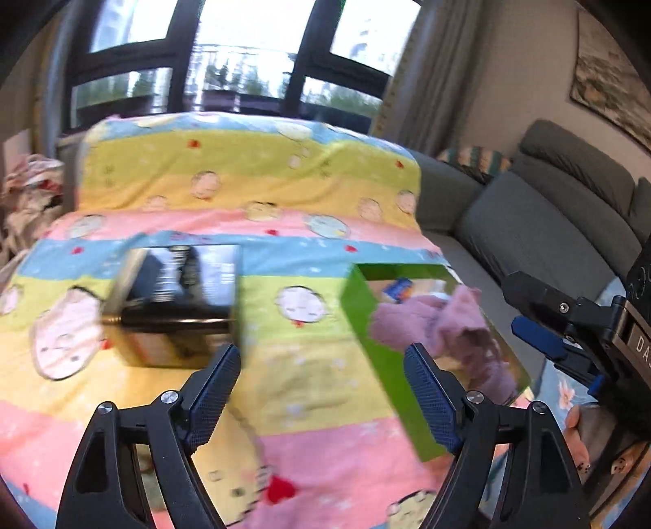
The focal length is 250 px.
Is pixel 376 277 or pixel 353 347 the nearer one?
pixel 353 347

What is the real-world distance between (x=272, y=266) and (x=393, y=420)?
29.4 cm

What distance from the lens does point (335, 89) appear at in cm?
102.5

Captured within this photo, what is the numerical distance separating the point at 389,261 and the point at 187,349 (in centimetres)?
41.5

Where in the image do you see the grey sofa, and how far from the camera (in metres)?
[529,228], 0.581 metres

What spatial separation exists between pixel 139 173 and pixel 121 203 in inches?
3.33

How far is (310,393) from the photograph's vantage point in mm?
261

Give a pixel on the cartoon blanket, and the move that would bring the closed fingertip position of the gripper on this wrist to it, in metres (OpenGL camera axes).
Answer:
(252,195), offset (-0.166, 0.230, -0.425)

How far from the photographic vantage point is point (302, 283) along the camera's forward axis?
1.304ft

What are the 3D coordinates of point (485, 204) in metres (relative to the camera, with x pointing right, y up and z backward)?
(0.563, 0.259, -0.714)

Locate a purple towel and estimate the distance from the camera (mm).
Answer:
(440,326), 235 mm

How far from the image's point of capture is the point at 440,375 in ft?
0.274

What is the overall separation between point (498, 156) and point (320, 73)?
903 mm

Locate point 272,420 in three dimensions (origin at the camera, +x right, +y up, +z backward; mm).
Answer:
(-52, -146, -227)

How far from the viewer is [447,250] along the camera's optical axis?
0.696 meters

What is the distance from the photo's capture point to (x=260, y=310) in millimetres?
337

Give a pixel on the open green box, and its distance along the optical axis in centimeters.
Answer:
[383,366], 28.2 centimeters

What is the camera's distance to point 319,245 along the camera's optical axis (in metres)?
0.487

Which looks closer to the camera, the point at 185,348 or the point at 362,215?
the point at 185,348

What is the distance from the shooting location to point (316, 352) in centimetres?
30.8

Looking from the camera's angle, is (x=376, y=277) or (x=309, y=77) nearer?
(x=376, y=277)
